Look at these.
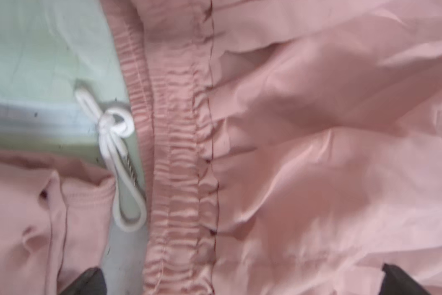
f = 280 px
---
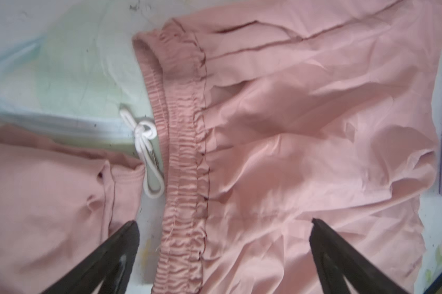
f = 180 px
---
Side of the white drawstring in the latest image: left.
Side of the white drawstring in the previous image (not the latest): left.
